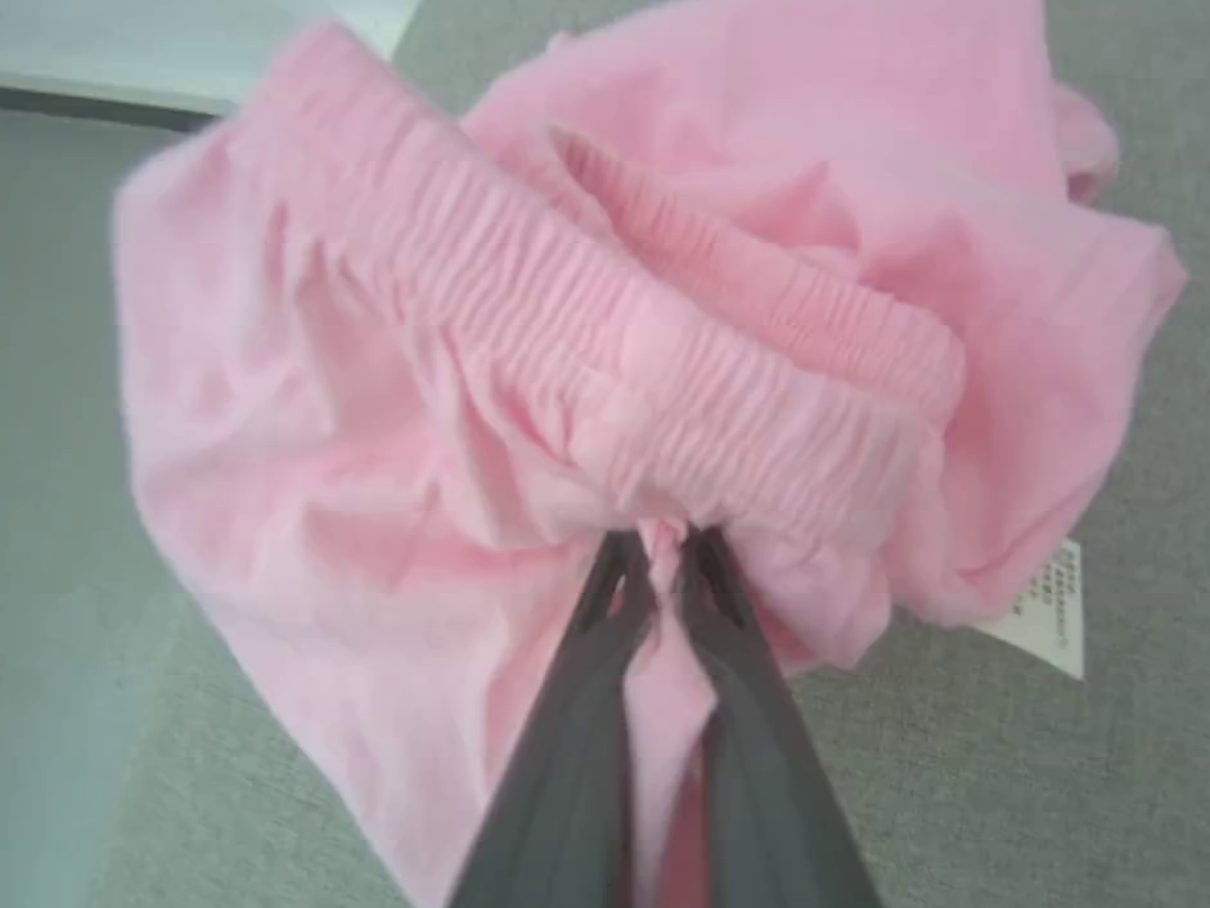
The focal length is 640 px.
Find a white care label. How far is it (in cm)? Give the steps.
Position in the image: (1044, 612)
Endpoints: (1028, 653), (1081, 547)
Span in pixels = sqrt((1081 - 1028)^2 + (653 - 547)^2) = 119 px
True span ≈ 3.3 cm
Depth = focal length * true span / span in pixels = 640 * 3.3 / 119 = 17.7 cm
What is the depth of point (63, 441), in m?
0.621
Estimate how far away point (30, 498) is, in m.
0.616
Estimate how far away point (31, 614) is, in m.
0.573
